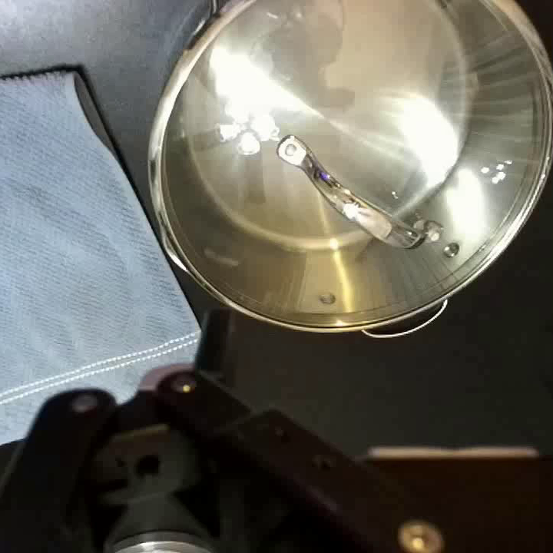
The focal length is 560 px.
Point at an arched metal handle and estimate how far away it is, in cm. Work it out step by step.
Pixel: (354, 204)
Endpoints: (276, 151), (424, 242)
Span in pixels = √((424 − 276)² + (242 − 151)²) = 174 px
Real span ≈ 9.9 cm
Distance from the camera = focal length × real span / span in pixels = 560 × 9.9 / 174 = 31.9 cm
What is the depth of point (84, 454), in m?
0.094
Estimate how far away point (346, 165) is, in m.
0.466
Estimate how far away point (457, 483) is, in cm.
9.0
